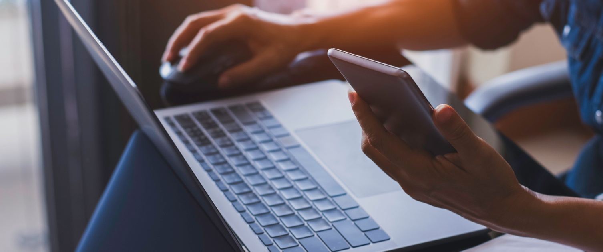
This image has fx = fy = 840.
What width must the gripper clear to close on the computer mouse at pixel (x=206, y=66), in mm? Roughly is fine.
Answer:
57 mm
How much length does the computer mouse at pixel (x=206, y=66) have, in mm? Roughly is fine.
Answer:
101 mm
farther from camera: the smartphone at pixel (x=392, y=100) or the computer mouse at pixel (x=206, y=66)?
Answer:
the computer mouse
